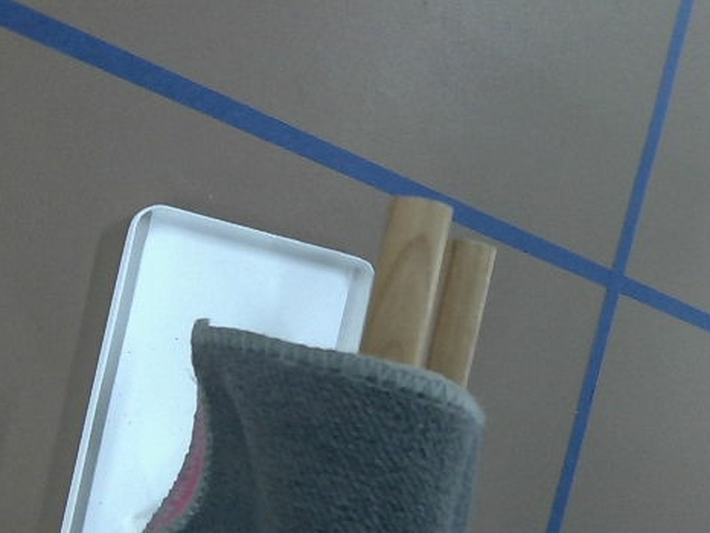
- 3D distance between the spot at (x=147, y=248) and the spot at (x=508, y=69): 0.198m
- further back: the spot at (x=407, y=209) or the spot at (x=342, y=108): The spot at (x=342, y=108)
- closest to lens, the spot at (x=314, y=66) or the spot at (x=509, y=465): The spot at (x=314, y=66)
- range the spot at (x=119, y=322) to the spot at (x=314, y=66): 0.132m
